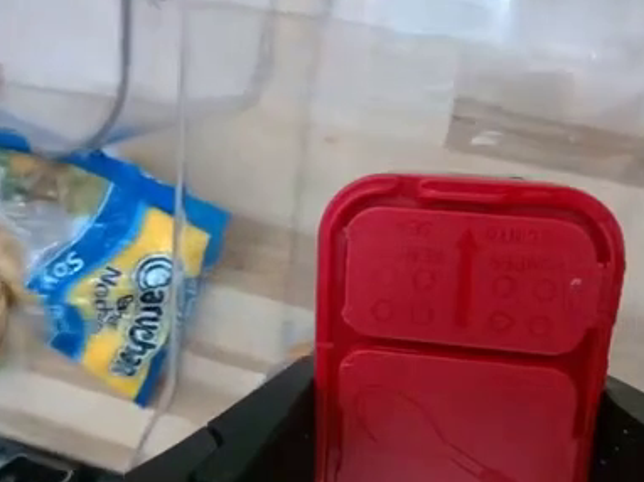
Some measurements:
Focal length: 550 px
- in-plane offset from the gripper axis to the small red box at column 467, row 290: Right: 0.0in / up: 1.0in.
